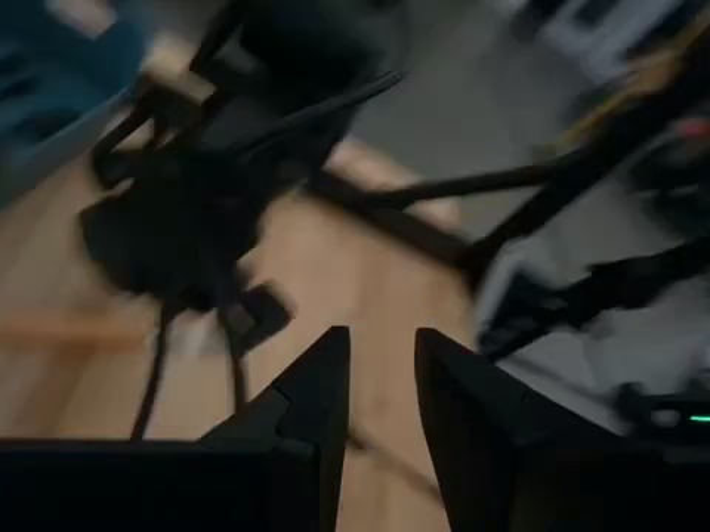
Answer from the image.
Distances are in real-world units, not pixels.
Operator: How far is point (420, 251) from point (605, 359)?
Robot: 251.3 centimeters
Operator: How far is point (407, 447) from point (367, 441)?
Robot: 5.3 centimeters
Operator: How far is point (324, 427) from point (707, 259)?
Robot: 76.9 centimeters
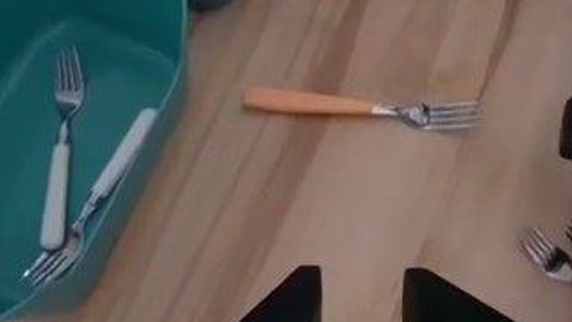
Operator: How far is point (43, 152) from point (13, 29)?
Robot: 10.7 centimeters
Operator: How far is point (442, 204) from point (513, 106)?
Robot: 11.4 centimeters
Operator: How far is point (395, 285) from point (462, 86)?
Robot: 18.7 centimeters
